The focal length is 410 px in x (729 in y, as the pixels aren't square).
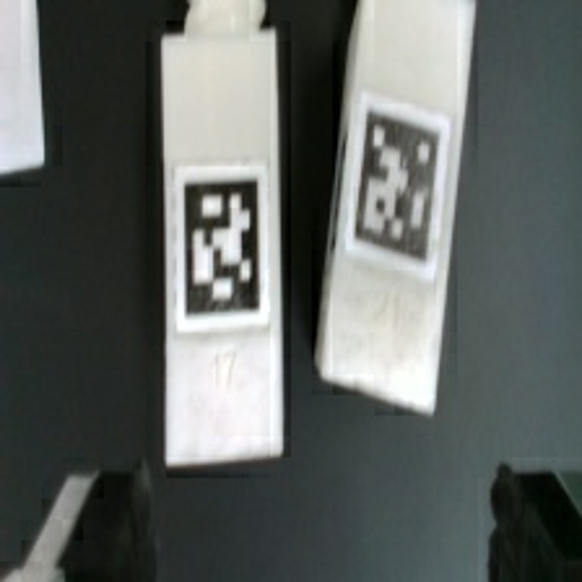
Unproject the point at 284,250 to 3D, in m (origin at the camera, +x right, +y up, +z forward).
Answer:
(-0.004, 0.007, 0.138)

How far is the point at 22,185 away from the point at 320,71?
0.102 metres

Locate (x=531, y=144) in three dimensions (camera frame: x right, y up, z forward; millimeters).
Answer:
(81, 27, 141)

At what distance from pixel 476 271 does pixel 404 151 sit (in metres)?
0.049

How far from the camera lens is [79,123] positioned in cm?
13.7

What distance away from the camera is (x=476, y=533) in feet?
0.453

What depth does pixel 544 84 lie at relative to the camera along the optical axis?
0.464 feet

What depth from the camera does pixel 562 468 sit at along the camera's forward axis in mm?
140

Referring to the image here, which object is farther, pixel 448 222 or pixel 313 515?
pixel 313 515

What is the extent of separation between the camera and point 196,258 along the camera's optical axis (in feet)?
0.347

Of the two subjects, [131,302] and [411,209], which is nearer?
[411,209]

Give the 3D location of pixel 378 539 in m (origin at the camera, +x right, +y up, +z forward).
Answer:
(0.028, -0.048, 0.138)

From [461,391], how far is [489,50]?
66 mm

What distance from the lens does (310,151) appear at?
0.456 feet

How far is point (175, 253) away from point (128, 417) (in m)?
0.049

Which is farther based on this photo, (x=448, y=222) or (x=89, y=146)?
(x=89, y=146)

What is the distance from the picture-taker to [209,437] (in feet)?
0.348

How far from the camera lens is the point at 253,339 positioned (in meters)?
0.106

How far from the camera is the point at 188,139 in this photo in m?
0.105

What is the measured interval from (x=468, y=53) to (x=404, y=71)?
0.68 inches

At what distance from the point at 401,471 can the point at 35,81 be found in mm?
142
